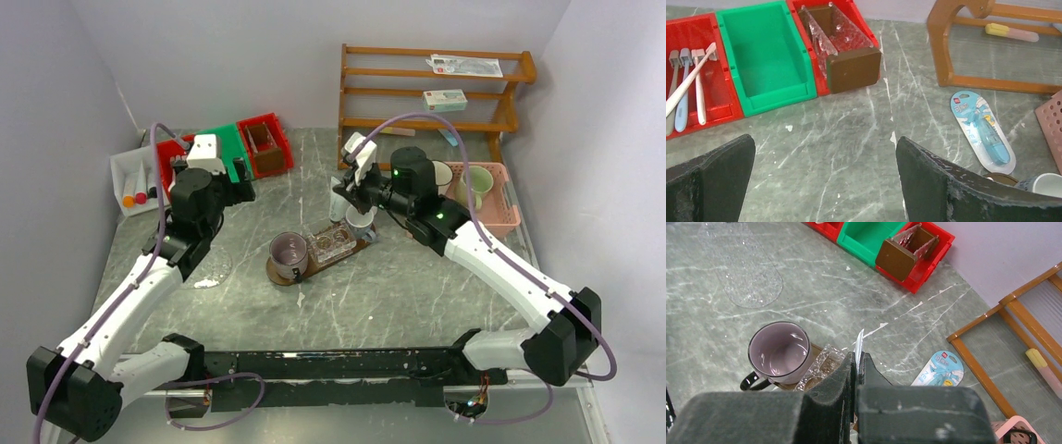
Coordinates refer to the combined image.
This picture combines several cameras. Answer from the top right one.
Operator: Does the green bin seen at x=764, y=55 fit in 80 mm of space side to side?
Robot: no
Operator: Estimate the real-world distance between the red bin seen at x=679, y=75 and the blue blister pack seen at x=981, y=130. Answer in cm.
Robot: 53.6 cm
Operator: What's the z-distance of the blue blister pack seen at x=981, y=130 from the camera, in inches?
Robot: 17.9 in
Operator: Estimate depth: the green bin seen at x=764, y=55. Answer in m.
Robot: 0.487 m
